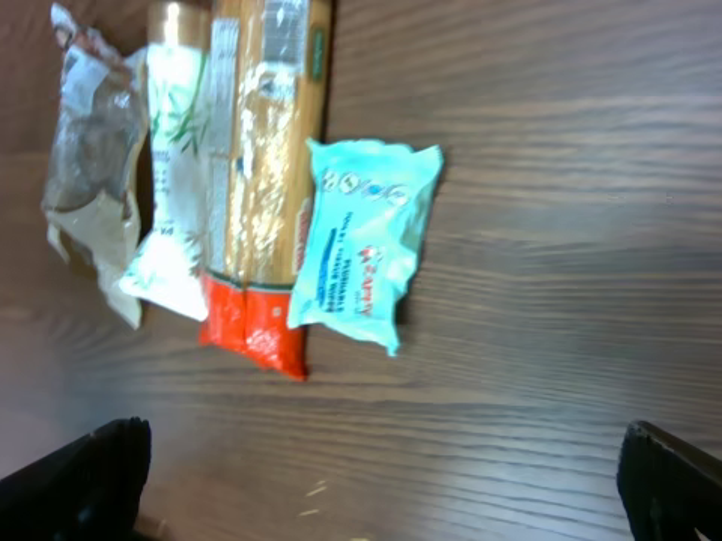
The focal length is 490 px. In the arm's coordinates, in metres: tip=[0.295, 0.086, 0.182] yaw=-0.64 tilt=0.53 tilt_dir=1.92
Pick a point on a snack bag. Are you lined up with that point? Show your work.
Snack bag: pixel (376, 178)
Spot straight below the gripper: (539, 287)
Offset right in the image ~ -0.093 m
Offset up in the image ~ 0.059 m
Image right, in the arm's axes = (cos(yaw), sin(yaw)) = (cos(-0.64), sin(-0.64)) = (0.802, -0.597)
Image up, in the arm's axes = (-sin(yaw), cos(yaw)) = (0.597, 0.802)
Move = offset right * image right + offset up * image up = -0.093 * (0.802, -0.597) + 0.059 * (0.597, 0.802) = (-0.039, 0.103) m
New position = tip + move = (0.295, 0.086) + (-0.039, 0.103) = (0.256, 0.189) m
Distance to move = sqrt((-0.039)**2 + 0.103**2) = 0.110 m
Lined up (within 0.02 m)? 0.110 >= 0.02, so no
